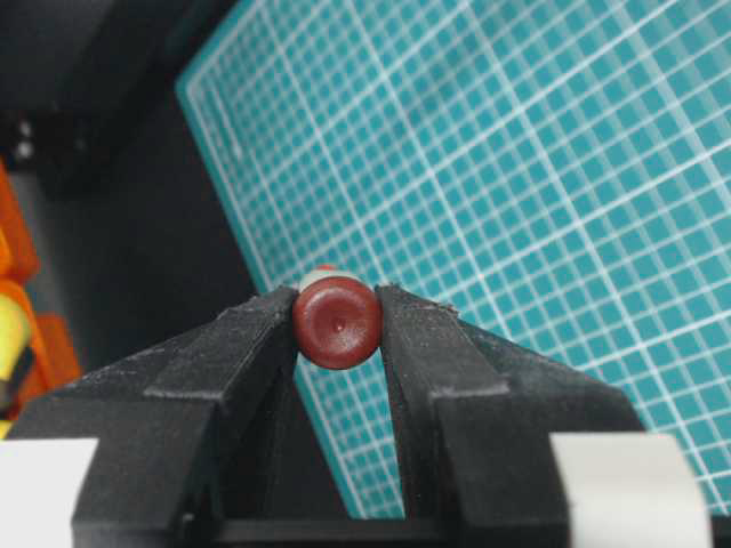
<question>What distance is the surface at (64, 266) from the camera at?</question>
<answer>About 58 centimeters.</answer>
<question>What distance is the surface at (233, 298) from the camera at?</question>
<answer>About 43 centimeters.</answer>
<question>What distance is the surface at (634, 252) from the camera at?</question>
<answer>About 26 centimeters.</answer>
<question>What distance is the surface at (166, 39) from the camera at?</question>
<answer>About 41 centimeters.</answer>
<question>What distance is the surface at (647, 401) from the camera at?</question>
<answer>About 26 centimeters.</answer>
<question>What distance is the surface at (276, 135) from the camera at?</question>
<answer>About 38 centimeters.</answer>
